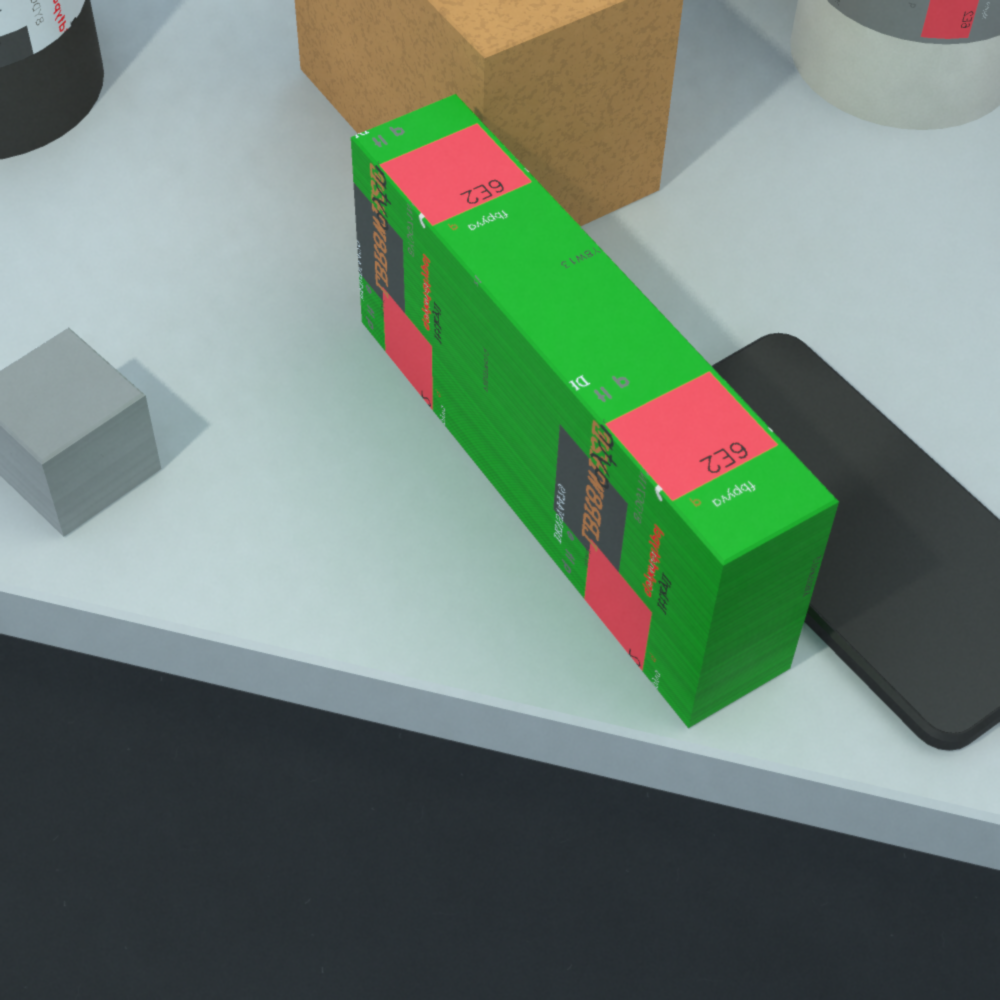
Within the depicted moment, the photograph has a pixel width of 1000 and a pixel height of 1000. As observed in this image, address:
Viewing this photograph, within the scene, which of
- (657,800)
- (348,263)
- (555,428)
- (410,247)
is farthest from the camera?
(657,800)

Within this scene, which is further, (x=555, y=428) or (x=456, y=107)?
(x=456, y=107)

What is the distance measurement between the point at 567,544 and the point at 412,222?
105 mm

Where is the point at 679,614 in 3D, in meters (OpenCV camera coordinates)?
(0.048, 0.031, 0.482)

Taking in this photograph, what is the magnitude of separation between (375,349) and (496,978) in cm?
66.3

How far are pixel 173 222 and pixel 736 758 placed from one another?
279 millimetres

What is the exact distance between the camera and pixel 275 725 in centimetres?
126.0

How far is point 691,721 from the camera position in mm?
509

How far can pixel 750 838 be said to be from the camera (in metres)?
1.215

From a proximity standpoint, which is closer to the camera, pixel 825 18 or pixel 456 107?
pixel 456 107

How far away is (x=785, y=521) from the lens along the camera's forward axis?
1.487 feet

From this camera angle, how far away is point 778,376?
1.910ft

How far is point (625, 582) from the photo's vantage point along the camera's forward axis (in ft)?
1.655

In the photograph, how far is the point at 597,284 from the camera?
50.1 centimetres

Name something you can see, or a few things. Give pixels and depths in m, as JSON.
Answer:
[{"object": "phone", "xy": [888, 547], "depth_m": 0.542}]

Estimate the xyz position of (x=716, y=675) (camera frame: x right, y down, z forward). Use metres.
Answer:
(0.060, 0.049, 0.495)

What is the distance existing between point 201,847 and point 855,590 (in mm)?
766

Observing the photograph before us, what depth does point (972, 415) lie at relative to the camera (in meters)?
0.585
